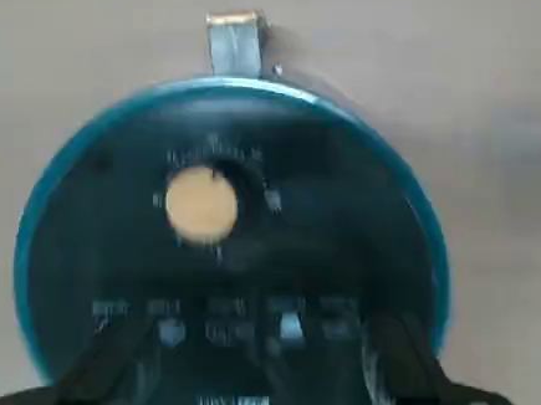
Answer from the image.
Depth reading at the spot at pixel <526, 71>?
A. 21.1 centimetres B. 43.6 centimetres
B
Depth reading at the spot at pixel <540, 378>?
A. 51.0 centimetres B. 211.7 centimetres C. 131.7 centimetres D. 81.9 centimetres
A
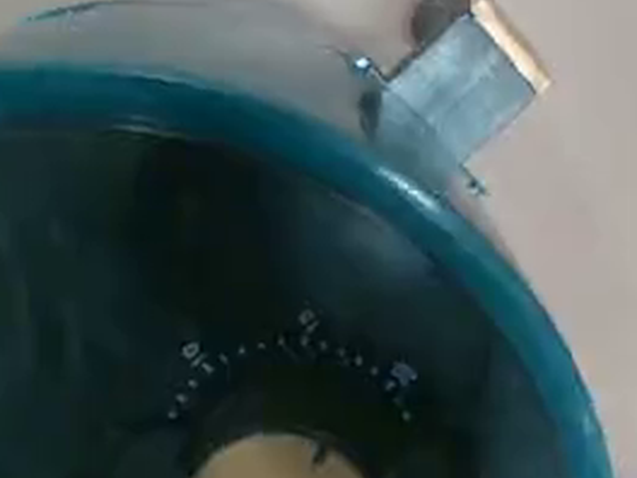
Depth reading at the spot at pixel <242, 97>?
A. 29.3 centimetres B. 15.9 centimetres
B
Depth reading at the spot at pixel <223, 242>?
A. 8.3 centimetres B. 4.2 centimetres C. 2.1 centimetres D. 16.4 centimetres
D
